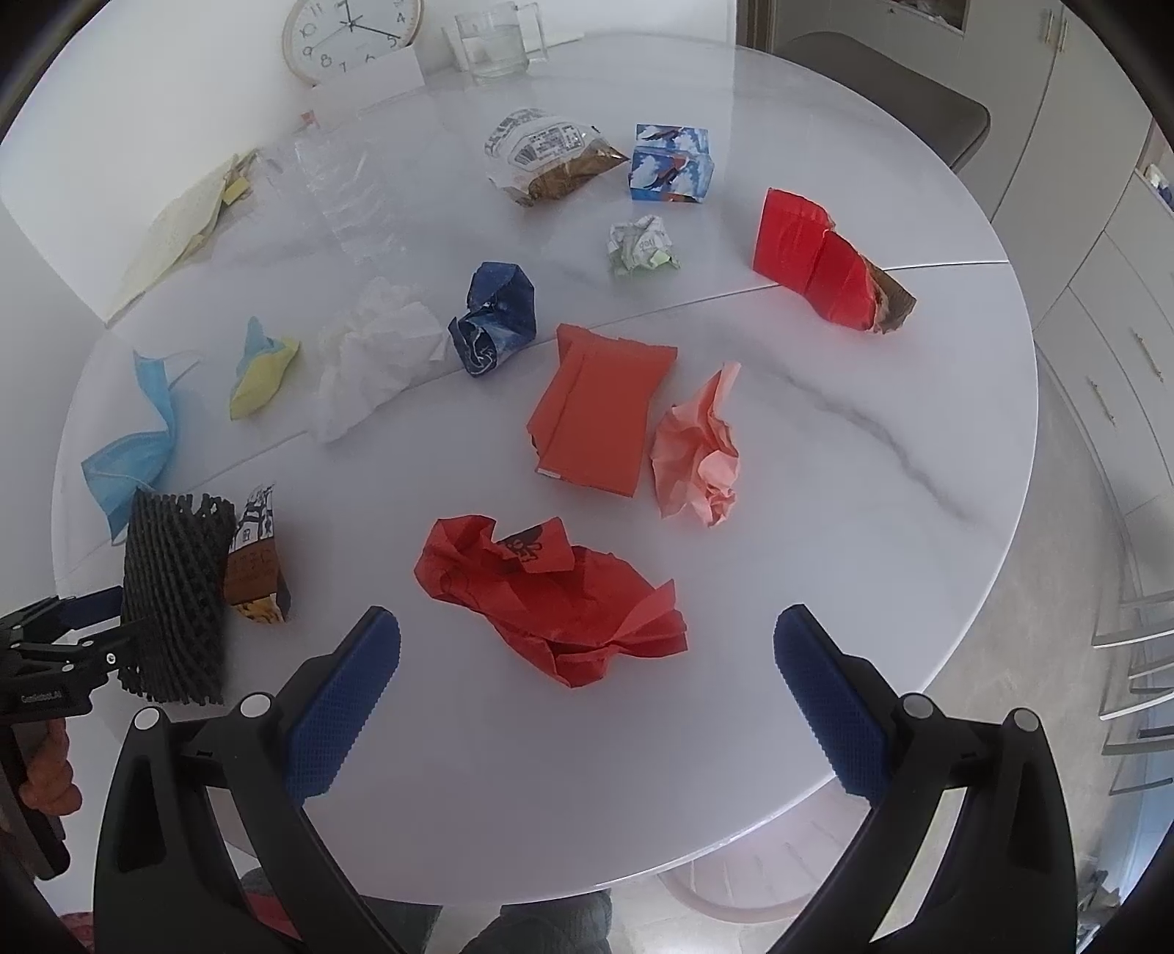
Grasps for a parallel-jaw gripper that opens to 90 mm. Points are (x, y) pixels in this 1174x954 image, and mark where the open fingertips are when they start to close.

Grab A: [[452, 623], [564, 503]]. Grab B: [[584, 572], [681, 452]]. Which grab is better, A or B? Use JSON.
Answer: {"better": "A", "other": "finger_hits_object"}

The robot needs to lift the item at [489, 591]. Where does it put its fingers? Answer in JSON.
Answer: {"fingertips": [[524, 671], [619, 525]]}

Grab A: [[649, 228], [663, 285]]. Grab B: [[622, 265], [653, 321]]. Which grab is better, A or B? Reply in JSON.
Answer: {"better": "A", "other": "finger_hits_object"}

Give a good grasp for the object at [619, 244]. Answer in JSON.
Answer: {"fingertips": [[570, 263], [708, 250]]}

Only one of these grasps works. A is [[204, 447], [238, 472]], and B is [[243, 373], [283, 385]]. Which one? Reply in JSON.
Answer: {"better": "B", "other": "misses"}

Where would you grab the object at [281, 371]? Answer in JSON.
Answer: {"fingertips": [[227, 401], [294, 393]]}

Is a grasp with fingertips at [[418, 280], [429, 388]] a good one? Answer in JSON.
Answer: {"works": true}

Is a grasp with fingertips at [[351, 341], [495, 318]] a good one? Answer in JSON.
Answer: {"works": false, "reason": "too_narrow"}

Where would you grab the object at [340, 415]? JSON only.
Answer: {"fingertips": [[410, 282], [427, 390]]}

